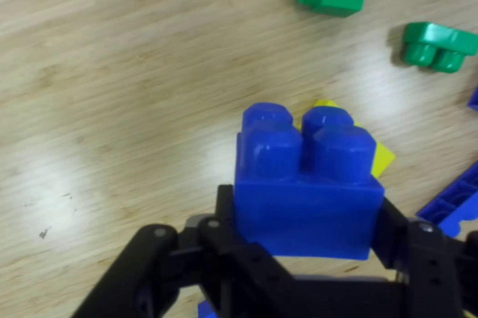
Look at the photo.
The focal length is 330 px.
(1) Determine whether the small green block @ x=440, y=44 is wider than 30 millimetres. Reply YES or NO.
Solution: YES
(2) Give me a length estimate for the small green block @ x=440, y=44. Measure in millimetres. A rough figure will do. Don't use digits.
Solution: sixty-six millimetres
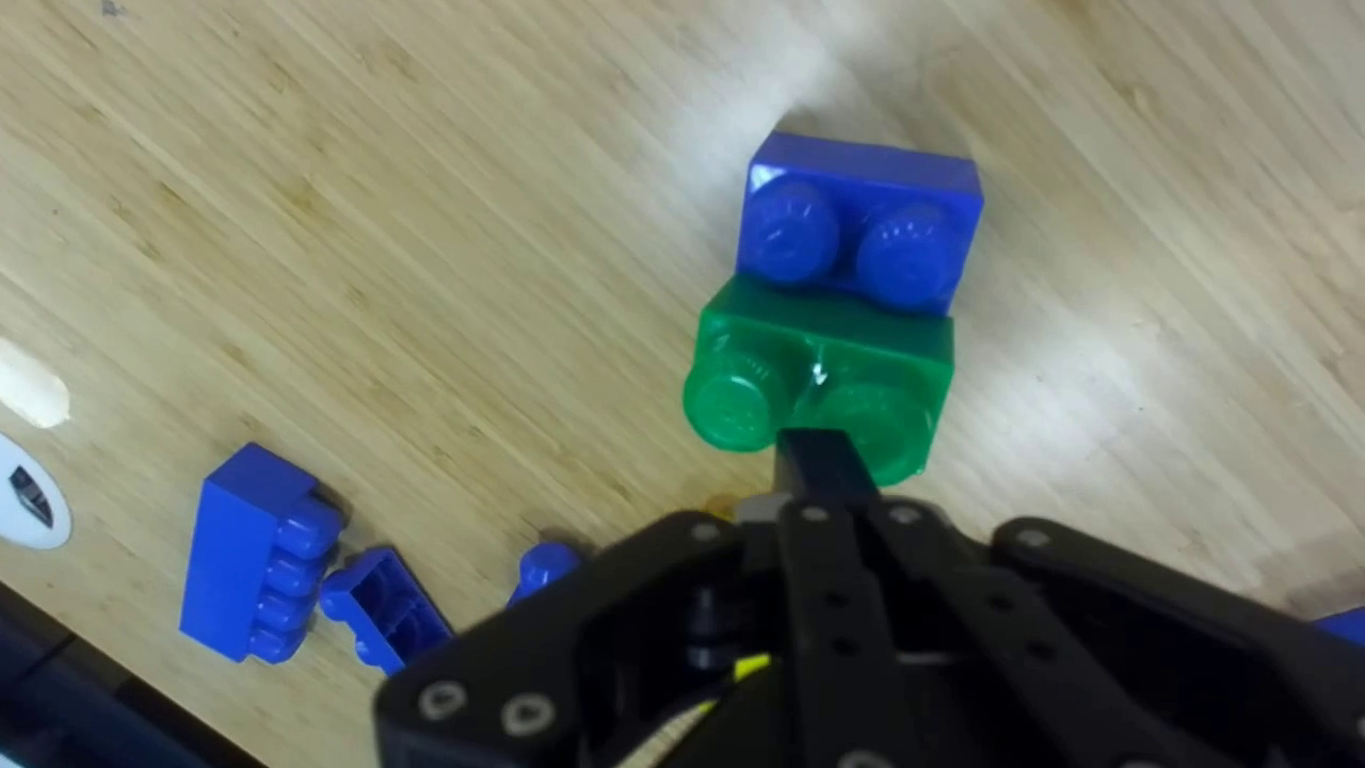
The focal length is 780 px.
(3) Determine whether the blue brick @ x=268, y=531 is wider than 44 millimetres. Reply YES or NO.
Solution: YES
